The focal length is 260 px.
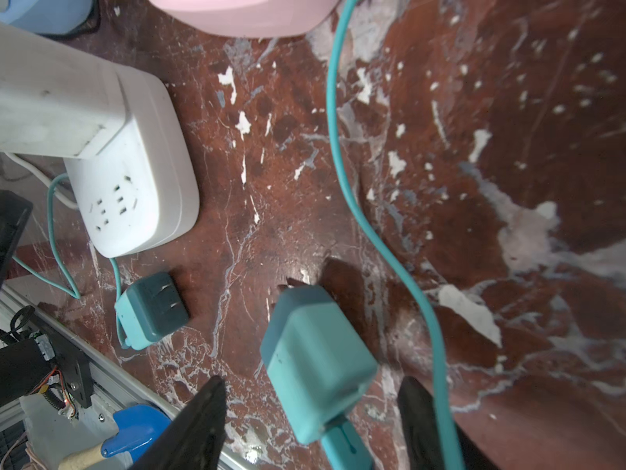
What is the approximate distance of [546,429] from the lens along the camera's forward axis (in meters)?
0.099

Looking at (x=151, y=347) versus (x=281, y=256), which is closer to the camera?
(x=281, y=256)

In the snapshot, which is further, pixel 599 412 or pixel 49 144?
pixel 49 144

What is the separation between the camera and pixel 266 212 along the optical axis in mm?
144

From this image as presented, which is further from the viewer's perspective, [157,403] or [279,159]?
[157,403]

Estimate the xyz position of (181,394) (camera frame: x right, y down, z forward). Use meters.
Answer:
(-0.112, 0.127, 0.223)

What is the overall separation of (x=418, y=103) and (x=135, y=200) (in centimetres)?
15.0

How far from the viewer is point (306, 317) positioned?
10.6 cm

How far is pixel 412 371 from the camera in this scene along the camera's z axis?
120 millimetres

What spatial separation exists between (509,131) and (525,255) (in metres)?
0.040

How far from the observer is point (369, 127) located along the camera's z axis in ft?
0.360

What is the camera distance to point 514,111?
0.287 feet

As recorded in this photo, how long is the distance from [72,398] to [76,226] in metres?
0.241

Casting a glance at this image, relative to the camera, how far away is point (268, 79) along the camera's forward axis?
129mm

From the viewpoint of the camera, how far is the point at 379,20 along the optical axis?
10.1cm

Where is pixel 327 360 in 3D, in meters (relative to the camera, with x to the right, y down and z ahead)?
(0.005, 0.043, 0.097)

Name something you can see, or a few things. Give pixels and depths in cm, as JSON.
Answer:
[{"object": "tabletop", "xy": [553, 122], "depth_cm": 8.3}, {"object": "white socket block", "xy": [138, 204], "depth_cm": 14.7}]

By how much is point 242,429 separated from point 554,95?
23.8 cm
